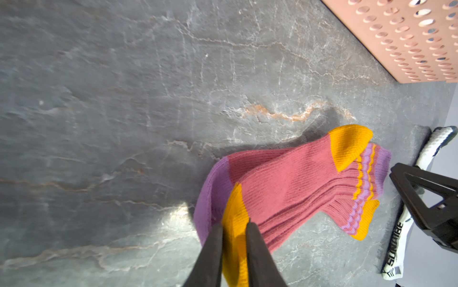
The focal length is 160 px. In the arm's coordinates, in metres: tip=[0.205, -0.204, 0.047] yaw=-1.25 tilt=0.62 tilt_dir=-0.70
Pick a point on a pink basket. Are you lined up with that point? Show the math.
Pink basket: pixel (408, 32)
Where the gripper would land if lowered vertically: (208, 205)
Gap right in the image ≈ 0.189 m
Gap up in the image ≈ 0.136 m
Image right, in the arm's axes = (cos(yaw), sin(yaw)) = (cos(-1.25), sin(-1.25)) = (0.315, -0.949)
Image up, in the arm's axes = (-sin(yaw), cos(yaw)) = (0.949, 0.315)
Move = gap right * image right + gap up * image up = 0.189 * (0.315, -0.949) + 0.136 * (0.949, 0.315) = (0.189, -0.137) m
New position = tip + move = (0.205, -0.204) + (0.189, -0.137) = (0.394, -0.341) m
Length of the move = sqrt(0.189^2 + (-0.137)^2) = 0.233 m
Lined up (within 0.02 m)? 0.233 >= 0.02, so no
